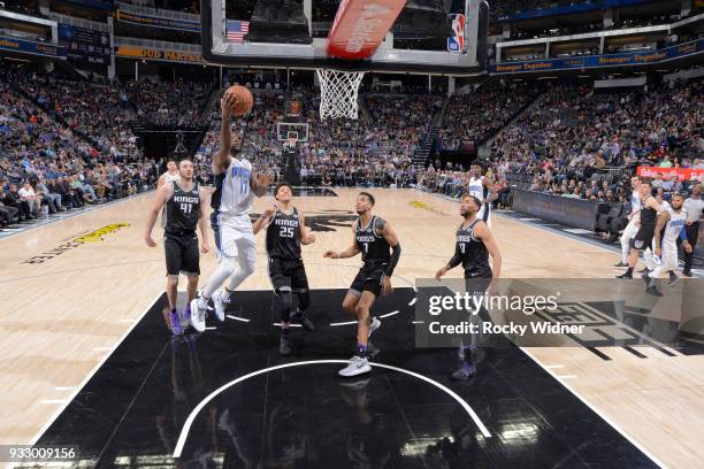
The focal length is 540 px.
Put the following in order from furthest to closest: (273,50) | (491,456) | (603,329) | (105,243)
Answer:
(105,243)
(273,50)
(603,329)
(491,456)

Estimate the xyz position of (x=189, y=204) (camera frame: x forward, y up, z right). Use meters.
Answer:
(5.88, 0.33, -1.77)

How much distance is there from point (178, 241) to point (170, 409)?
2113 mm

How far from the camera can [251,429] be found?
4020 millimetres

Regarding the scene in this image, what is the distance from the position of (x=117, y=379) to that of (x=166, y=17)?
38383 mm

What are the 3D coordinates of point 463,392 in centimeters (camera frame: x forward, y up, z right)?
(470, -137, 96)

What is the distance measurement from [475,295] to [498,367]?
2.65ft

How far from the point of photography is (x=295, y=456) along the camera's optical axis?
364cm

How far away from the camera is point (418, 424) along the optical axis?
4121mm

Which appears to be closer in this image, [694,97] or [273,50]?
[273,50]

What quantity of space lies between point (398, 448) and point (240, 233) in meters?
3.01

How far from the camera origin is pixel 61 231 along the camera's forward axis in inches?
528

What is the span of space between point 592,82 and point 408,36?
32.0 m

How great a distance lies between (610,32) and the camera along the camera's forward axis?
34.1 metres

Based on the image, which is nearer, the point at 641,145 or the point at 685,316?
the point at 685,316

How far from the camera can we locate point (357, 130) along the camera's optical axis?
35.8 metres

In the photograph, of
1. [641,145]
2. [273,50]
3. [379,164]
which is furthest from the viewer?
[379,164]

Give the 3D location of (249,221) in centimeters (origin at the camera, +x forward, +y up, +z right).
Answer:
(602, 15, -115)

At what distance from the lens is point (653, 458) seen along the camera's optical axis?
12.1ft

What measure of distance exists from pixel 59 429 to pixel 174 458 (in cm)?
102

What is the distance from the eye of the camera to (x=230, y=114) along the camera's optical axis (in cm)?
475

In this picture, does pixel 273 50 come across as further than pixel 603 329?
Yes

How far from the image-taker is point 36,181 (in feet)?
52.6
